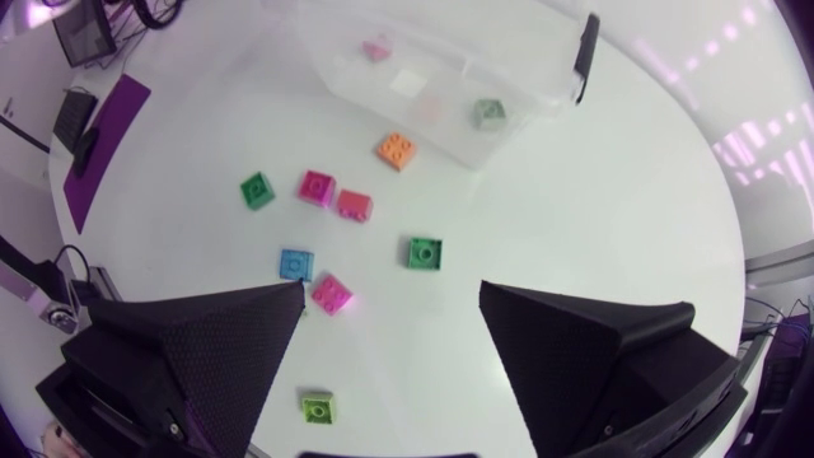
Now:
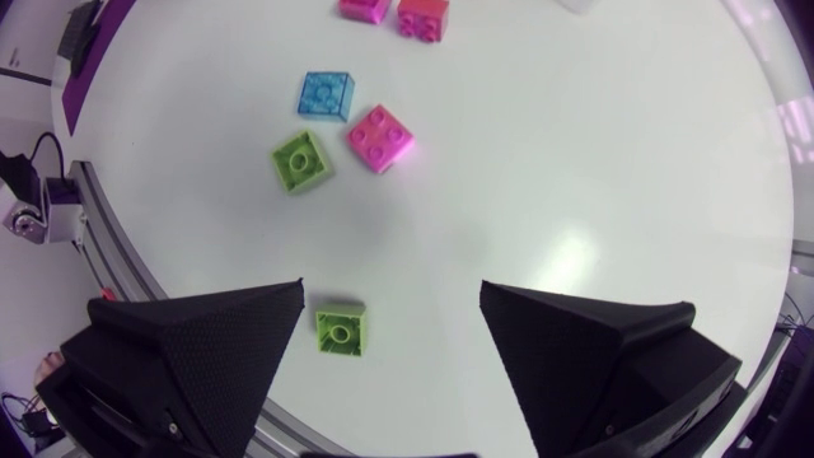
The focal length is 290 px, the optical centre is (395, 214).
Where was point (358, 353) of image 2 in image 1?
[330, 422]
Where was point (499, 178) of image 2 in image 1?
[410, 313]
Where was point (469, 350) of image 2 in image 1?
[404, 419]
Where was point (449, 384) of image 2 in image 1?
[395, 441]
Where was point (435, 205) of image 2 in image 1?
[370, 332]
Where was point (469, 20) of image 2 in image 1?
[390, 198]
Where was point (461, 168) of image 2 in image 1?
[385, 309]
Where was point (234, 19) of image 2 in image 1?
[224, 184]
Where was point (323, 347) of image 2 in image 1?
[308, 420]
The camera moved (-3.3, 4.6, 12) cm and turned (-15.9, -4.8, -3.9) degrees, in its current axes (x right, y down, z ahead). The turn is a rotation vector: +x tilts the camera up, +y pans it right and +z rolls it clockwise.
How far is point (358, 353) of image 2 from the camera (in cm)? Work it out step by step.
Match in image 1: (330, 422)
Lens distortion: too large to triangulate
Estimated depth ≈ 17.9 cm
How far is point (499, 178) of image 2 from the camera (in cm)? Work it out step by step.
Match in image 1: (410, 313)
Lens distortion: small
With the camera's turn undone = (410, 313) rotated by (15.9, 4.8, 3.9) degrees = (429, 231)
Parallax in x = 429 − 499 = -70 px
Pixels from centre = 429 − 395 = 34 px
Depth = (focal length × move right − pixels from centre × move ahead) ÷ parallax = (290 × (-3.3) − 34 × 12) ÷ (-70) = (-957 − 408) ÷ (-70) = -1365 ÷ (-70) = 19.5 cm
